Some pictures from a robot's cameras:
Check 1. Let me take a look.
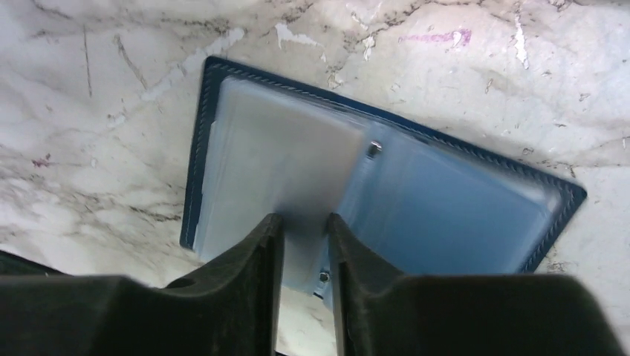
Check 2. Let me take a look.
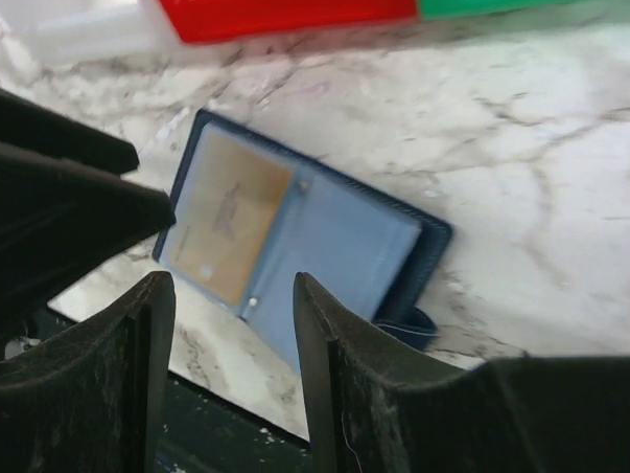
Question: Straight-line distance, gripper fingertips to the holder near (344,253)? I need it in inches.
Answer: 3 inches

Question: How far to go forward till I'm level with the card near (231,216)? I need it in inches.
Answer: 3 inches

